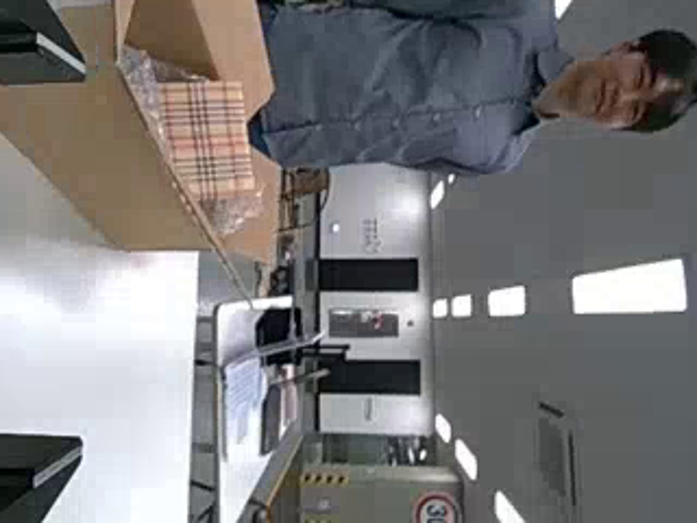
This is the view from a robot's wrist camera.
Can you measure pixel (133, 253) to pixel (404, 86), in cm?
Around 73 centimeters

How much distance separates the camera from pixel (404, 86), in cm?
Around 101 centimeters

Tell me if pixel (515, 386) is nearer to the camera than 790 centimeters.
Yes

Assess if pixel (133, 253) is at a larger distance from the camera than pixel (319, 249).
No

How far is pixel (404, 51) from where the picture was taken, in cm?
Around 99 centimeters

